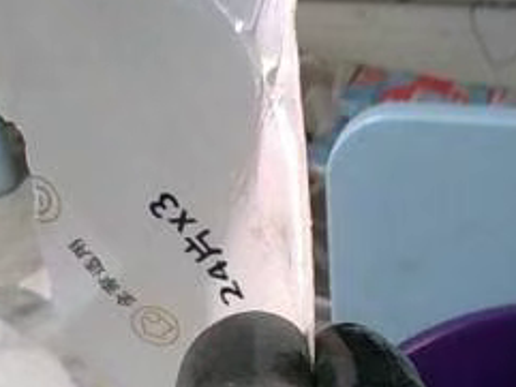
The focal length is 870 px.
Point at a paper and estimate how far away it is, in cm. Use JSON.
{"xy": [135, 20], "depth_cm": 13.5}
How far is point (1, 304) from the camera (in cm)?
134.7
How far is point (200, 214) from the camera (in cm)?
14.2
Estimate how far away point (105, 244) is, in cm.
14.7
